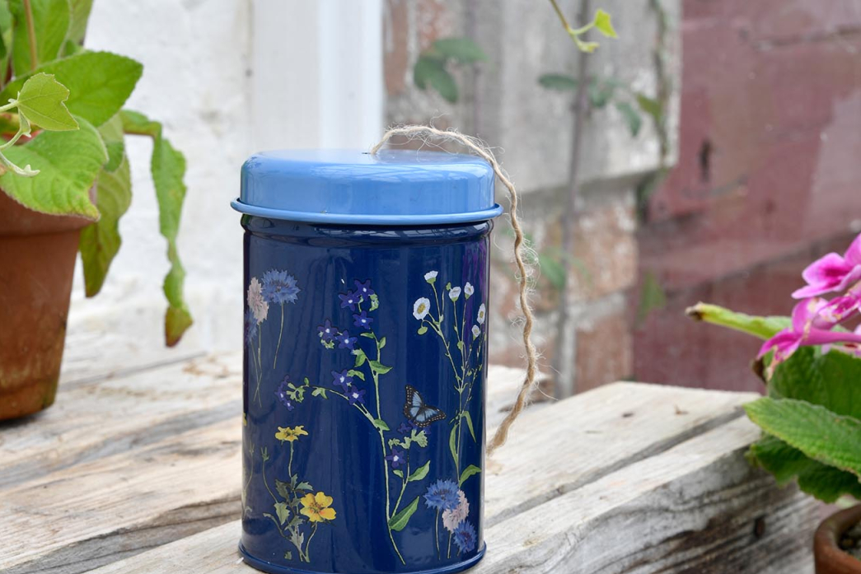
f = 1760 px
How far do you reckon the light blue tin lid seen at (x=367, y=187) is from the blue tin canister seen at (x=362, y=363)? 5.0 cm
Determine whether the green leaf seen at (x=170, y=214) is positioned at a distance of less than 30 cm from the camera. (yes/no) no
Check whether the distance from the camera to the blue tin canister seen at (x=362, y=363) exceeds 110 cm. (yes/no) no
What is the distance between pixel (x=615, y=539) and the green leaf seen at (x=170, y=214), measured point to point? 22.7 cm
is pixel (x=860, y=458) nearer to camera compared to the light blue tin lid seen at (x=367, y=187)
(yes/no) no
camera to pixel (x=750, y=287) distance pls 98.2 cm
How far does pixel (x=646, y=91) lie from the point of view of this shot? 101.1 cm
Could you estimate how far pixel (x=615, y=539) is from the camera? 57.7 cm
